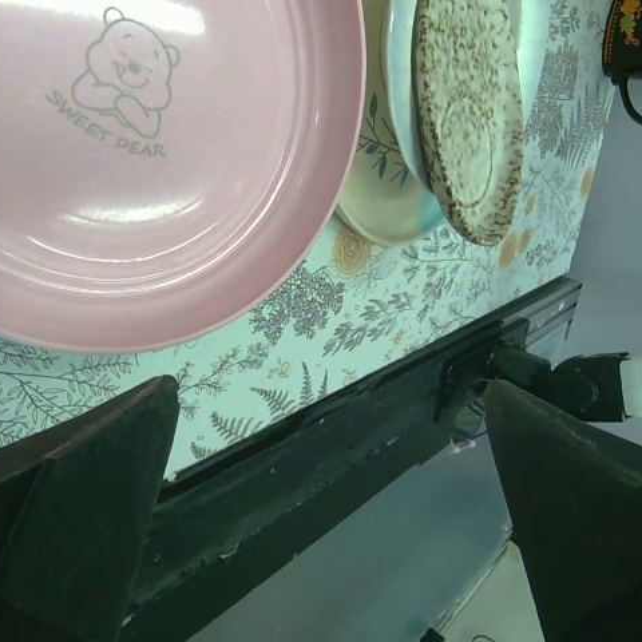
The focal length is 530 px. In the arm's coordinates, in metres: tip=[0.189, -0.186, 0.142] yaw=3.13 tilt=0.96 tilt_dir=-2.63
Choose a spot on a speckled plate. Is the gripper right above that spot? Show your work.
Speckled plate: at (466, 79)
Spot straight below the gripper: (135, 300)
Gap right in the picture ≈ 0.215 m
Gap up in the picture ≈ 0.077 m
Picture right, in the arm's axes = (cos(yaw), sin(yaw)) = (cos(3.13), sin(3.13)) = (-1.000, 0.012)
Picture up, in the arm's axes = (-sin(yaw), cos(yaw)) = (-0.012, -1.000)
Move = gap right × picture right + gap up × picture up = 0.215 × (-1.000, 0.012) + 0.077 × (-0.012, -1.000) = (-0.216, -0.074) m
New position = tip + move = (0.189, -0.186) + (-0.216, -0.074) = (-0.027, -0.260) m
Length of the move = √((-0.216)² + (-0.074)²) = 0.228 m
Lined up (within 0.02 m)? 0.228 ≥ 0.02, so no
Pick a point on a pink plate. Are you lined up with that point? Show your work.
Pink plate: at (135, 161)
Spot straight below the gripper: (135, 300)
Gap right in the picture ≈ 0.014 m
Gap up in the picture ≈ 0.051 m
Picture right, in the arm's axes = (cos(yaw), sin(yaw)) = (cos(3.13), sin(3.13)) = (-1.000, 0.012)
Picture up, in the arm's axes = (-sin(yaw), cos(yaw)) = (-0.012, -1.000)
Move = gap right × picture right + gap up × picture up = 0.014 × (-1.000, 0.012) + 0.051 × (-0.012, -1.000) = (-0.015, -0.051) m
New position = tip + move = (0.189, -0.186) + (-0.015, -0.051) = (0.174, -0.237) m
Length of the move = √((-0.015)² + (-0.051)²) = 0.053 m
Lined up (within 0.02 m)? 0.053 ≥ 0.02, so no
